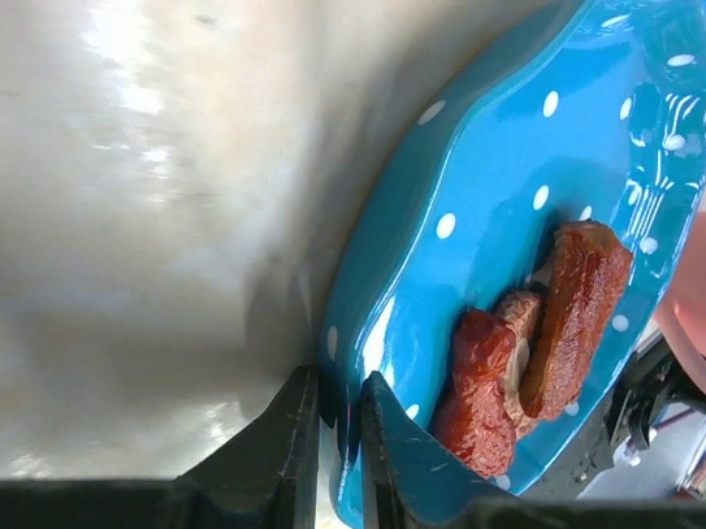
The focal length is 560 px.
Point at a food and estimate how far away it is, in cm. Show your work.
Position in the image: (593, 259)
Endpoints: (554, 417), (599, 223)
Size in pixels = √((599 - 554)² + (417 - 223)²) = 199 px
True size ≈ 6.7 cm
Depth = focal length · true size / size in pixels = 560 · 6.7 / 199 = 18.9 cm
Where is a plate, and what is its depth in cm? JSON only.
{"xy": [563, 135], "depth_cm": 17.1}
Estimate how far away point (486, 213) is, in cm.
16.1
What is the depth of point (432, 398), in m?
0.18
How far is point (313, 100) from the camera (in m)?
0.12
